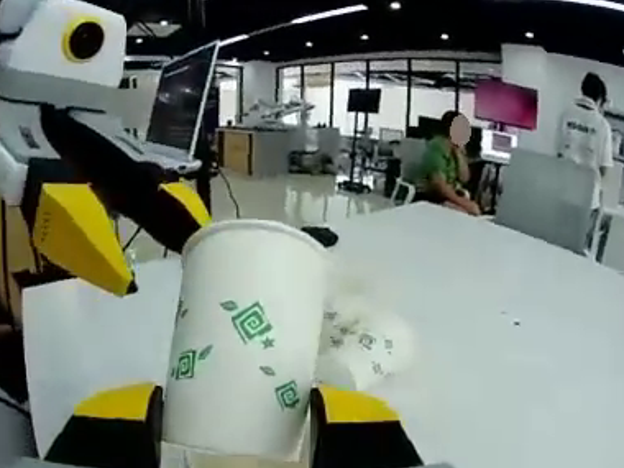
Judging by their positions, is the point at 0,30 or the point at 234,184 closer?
the point at 0,30

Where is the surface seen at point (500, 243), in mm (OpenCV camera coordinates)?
(523, 30, 854)

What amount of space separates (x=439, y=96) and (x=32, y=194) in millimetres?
5834

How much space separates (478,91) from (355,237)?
2515mm

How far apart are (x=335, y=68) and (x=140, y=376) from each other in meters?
5.87

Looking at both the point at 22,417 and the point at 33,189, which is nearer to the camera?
the point at 33,189

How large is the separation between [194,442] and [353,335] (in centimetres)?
26.0

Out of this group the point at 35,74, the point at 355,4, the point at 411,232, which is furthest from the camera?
the point at 355,4

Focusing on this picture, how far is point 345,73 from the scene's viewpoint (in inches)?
210.65

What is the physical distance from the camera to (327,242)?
70.7 cm

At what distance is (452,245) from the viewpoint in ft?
2.62

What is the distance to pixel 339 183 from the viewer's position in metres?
4.91

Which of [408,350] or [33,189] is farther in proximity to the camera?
[408,350]

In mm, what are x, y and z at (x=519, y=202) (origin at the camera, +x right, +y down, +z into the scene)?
(959, -127, 1370)

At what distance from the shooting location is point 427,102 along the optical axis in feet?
16.81

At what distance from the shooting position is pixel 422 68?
199.07 inches

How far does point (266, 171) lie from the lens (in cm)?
495.0

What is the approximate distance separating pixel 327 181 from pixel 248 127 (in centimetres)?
143.0

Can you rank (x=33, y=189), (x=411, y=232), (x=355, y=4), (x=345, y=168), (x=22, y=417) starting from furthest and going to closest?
1. (x=345, y=168)
2. (x=355, y=4)
3. (x=411, y=232)
4. (x=22, y=417)
5. (x=33, y=189)

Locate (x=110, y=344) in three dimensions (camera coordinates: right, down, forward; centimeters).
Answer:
(-22.7, 13.3, 33.9)

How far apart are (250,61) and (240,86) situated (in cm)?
51.1

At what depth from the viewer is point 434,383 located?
1.154 ft

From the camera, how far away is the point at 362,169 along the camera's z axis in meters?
4.89
